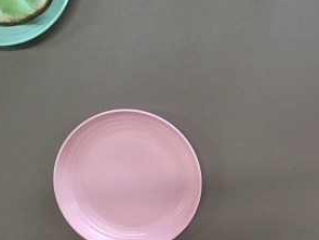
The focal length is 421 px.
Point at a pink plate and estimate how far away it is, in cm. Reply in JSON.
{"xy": [125, 181], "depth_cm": 58.6}
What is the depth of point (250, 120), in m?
0.58
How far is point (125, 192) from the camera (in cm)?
58.8
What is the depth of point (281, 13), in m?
0.56
